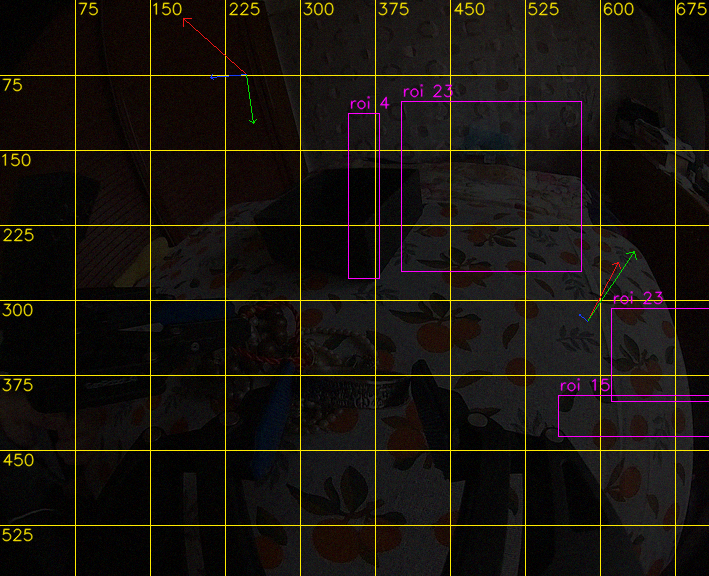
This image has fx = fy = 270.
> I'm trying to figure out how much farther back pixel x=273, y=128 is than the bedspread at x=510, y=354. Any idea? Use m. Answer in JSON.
{"estimate_m": 0.978}
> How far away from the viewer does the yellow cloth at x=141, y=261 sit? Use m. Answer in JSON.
{"estimate_m": 0.547}
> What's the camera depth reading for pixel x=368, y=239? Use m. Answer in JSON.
{"estimate_m": 0.200}
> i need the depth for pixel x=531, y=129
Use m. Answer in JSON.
{"estimate_m": 1.287}
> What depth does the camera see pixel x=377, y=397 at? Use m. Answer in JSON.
{"estimate_m": 0.098}
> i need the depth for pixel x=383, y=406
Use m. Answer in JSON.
{"estimate_m": 0.101}
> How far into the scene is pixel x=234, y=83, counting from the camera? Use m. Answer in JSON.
{"estimate_m": 0.838}
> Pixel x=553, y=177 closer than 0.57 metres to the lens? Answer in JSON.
{"estimate": false}
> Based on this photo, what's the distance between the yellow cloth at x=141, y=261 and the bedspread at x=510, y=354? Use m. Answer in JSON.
{"estimate_m": 0.771}
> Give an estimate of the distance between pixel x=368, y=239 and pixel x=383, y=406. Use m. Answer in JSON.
{"estimate_m": 0.131}
